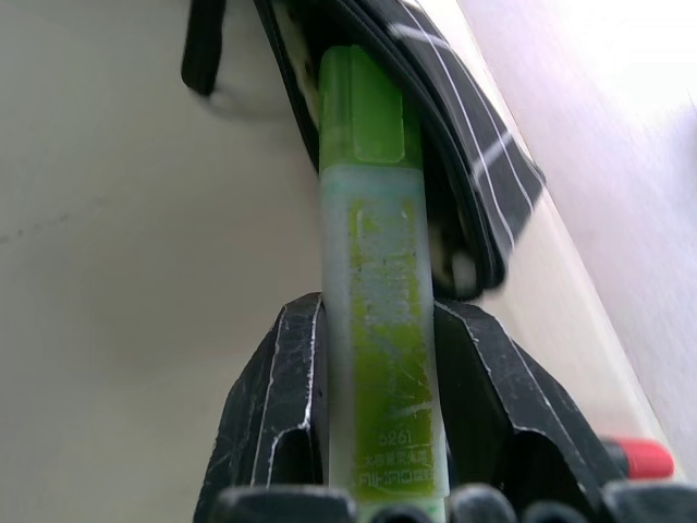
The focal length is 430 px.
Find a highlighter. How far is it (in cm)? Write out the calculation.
Position in the image: (376, 283)
Edges: (322, 286), (431, 283)
Size in pixels = sqrt((431 - 322)**2 + (286 - 283)**2) = 109 px
Actual size ~ 2.3 cm
Depth = focal length * actual size / size in pixels = 430 * 2.3 / 109 = 9.1 cm
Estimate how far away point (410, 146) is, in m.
0.10
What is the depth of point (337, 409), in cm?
8.4
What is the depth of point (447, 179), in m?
0.10
